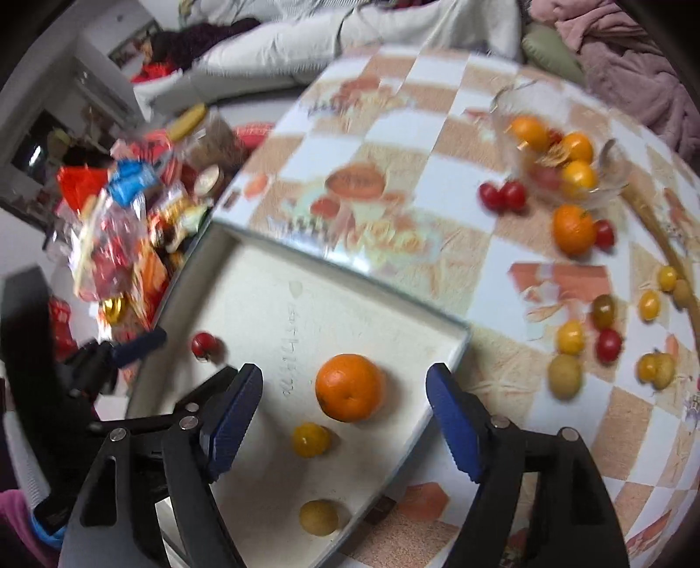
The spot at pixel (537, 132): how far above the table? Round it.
It's 3 centimeters up.
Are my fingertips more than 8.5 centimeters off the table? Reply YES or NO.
NO
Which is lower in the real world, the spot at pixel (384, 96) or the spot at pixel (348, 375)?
The spot at pixel (384, 96) is lower.
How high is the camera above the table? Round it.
It's 17 centimeters up.
